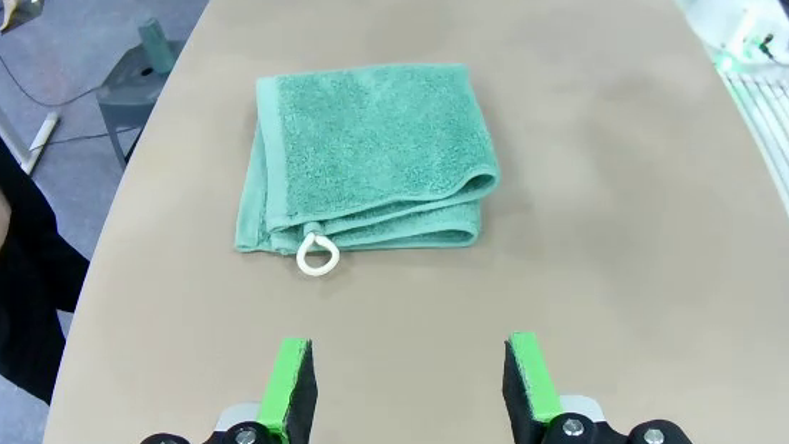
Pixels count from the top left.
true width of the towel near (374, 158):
199 millimetres
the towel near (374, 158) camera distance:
402 millimetres
